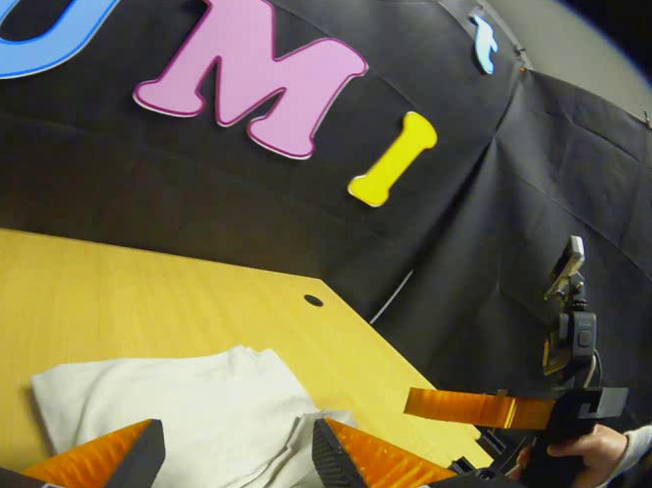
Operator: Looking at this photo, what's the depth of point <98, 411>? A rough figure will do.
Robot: about 19 cm
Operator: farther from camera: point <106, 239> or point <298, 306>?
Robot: point <298, 306>
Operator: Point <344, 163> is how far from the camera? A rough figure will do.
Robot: about 64 cm
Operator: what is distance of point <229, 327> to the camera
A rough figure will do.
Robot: about 48 cm
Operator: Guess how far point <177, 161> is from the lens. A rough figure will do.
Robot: about 46 cm
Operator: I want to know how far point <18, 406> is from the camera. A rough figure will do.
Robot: about 14 cm
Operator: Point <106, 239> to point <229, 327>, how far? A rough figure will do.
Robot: about 30 cm
